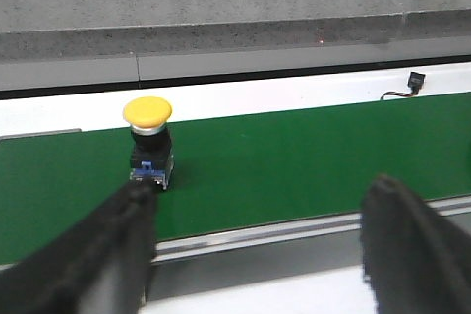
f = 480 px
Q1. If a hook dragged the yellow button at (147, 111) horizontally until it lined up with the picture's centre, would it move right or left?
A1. right

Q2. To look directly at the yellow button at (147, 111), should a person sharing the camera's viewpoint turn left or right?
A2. left

